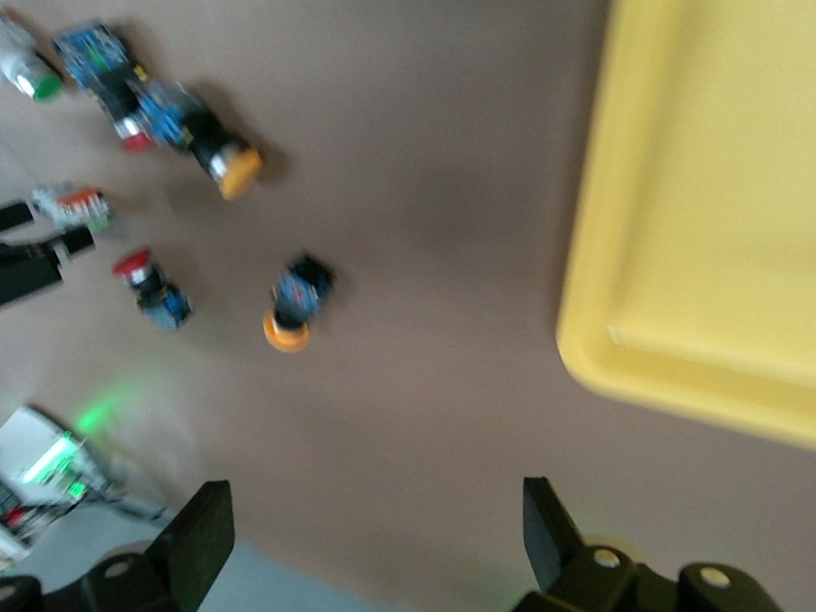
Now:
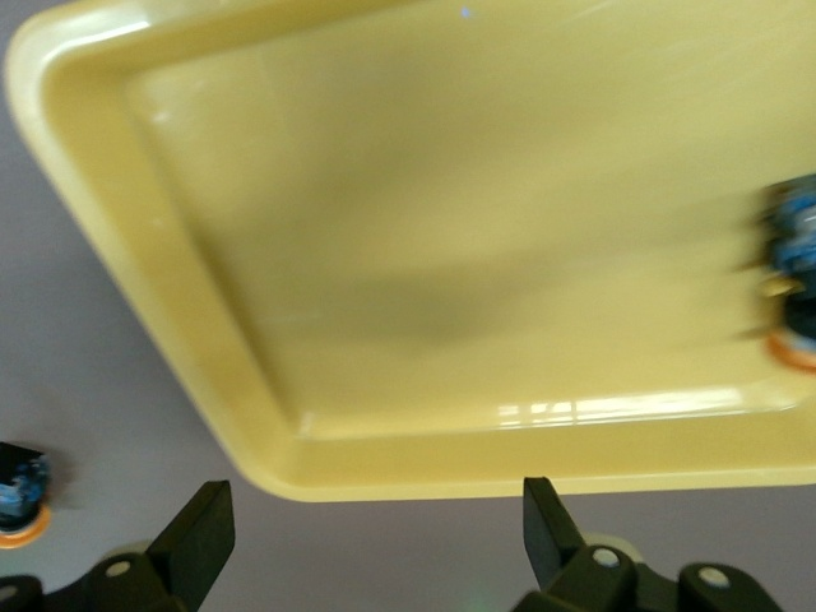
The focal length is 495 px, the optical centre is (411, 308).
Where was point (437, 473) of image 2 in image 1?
[750, 408]
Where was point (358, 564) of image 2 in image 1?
[559, 469]
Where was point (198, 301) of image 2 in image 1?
[627, 177]
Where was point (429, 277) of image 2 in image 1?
out of view
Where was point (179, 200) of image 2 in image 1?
[675, 73]
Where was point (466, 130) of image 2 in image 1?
out of view
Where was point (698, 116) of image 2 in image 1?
out of view
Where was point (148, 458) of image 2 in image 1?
[433, 311]
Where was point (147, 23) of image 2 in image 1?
out of view
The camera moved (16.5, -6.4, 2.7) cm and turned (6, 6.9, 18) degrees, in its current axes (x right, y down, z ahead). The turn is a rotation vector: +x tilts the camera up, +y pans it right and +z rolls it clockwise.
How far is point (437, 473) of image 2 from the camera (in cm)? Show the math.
Same point in image 1: (750, 408)
Lens distortion: small
Without the rotation = (750, 408) rotated by (-6, -6.9, -18) degrees = (694, 357)
Disparity in x = 694 - 437 = 257 px
Pixels from centre = 694 - 411 = 283 px
Depth = (focal length * move right - pixels from centre * move ahead) / disparity = (495 * 16.5 - 283 * 2.7) / 257 = (8167.5 - 764.1) / 257 = 7403.4 / 257 = 28.8 cm
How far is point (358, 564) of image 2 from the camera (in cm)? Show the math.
Same point in image 1: (559, 469)
Lens distortion: small
Without the rotation = (559, 469) rotated by (-6, -6.9, -18) degrees = (551, 476)
Disparity in x = 551 - 358 = 193 px
Pixels from centre = 551 - 411 = 140 px
Depth = (focal length * move right - pixels from centre * move ahead) / disparity = (495 * 16.5 - 140 * 2.7) / 193 = (8167.5 - 378) / 193 = 7789.5 / 193 = 40.4 cm
